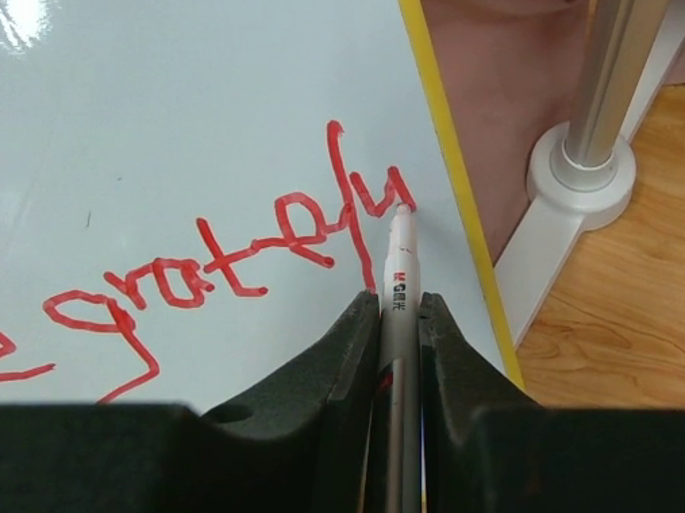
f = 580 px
**Question:** In terms of depth, which comes first from the camera: pixel (400, 340) or pixel (383, 104)?
(A) pixel (383, 104) (B) pixel (400, 340)
**Answer:** B

**Question:** Checking: how far is pixel (172, 311) from my camera right now?
(A) 20.2 cm (B) 11.7 cm
**Answer:** A

**Question:** What distance is pixel (600, 91) from the camera at?
(A) 43.9 cm (B) 21.8 cm
**Answer:** B

**Question:** How do pixel (632, 57) and pixel (406, 14) compare, which is closer to the camera?
(A) pixel (406, 14) (B) pixel (632, 57)
**Answer:** A

**Question:** Is distance camera to pixel (527, 331) smaller than 39 cm?
(A) No (B) Yes
**Answer:** B

